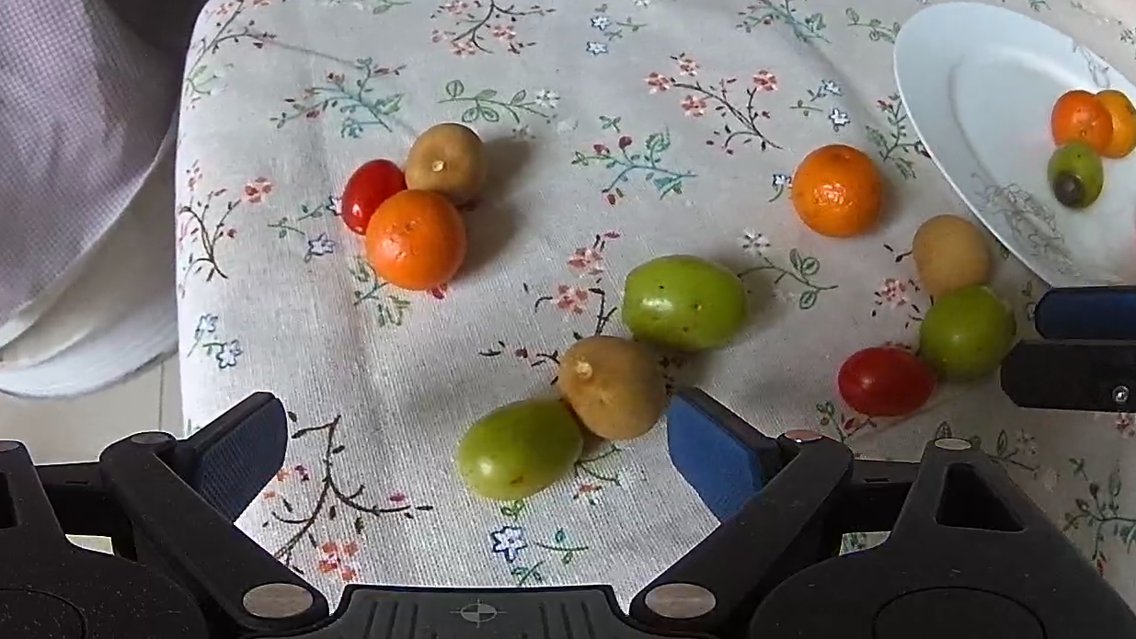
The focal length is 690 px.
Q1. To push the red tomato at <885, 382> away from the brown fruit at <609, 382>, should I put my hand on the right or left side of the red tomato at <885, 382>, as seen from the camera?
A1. left

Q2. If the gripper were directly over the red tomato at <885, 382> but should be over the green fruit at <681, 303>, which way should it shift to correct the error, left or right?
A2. left

